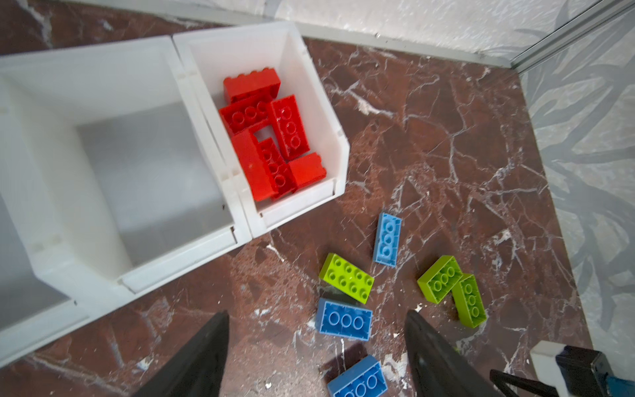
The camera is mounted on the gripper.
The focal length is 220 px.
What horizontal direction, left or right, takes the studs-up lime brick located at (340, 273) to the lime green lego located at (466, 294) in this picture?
Right
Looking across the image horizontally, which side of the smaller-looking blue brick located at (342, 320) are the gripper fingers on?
Left
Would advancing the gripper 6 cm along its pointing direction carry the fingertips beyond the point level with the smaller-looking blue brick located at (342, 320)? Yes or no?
No
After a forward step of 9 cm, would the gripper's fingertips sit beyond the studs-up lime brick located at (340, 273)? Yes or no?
No
